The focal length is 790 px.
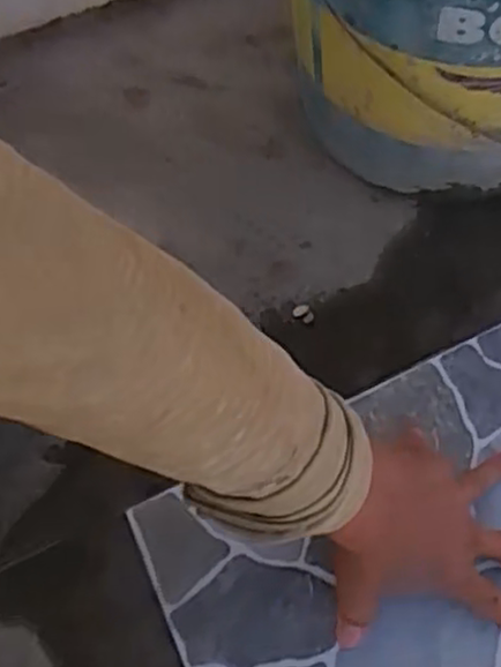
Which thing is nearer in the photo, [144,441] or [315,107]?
[144,441]

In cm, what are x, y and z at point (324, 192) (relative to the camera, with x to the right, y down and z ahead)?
(7.0, -13.3, 72.2)

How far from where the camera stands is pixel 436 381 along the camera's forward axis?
60.8cm

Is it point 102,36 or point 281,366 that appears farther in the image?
point 102,36

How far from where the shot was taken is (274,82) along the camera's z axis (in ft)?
2.613

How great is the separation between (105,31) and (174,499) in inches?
19.80

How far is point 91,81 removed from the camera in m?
0.791

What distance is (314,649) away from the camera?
547 millimetres

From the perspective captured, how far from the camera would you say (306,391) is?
0.371m

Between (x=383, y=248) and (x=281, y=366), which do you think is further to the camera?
(x=383, y=248)

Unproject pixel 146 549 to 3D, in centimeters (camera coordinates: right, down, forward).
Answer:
(-7.0, 15.1, 58.6)

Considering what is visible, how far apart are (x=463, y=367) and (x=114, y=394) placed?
392 millimetres

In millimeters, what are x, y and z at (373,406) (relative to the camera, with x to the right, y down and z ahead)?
(96, 56, 606)

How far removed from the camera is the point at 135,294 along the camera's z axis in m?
0.270

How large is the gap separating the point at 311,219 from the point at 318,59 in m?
0.152

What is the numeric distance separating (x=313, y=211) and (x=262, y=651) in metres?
0.366

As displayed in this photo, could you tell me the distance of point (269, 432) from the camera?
0.344 metres

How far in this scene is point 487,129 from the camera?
586 millimetres

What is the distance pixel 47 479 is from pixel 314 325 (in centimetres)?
23.7

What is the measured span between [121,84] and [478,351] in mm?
447

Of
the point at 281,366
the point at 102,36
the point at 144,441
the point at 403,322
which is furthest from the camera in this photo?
the point at 102,36

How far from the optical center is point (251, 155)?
2.457 feet

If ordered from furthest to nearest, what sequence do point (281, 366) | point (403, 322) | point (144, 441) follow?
point (403, 322) > point (281, 366) > point (144, 441)
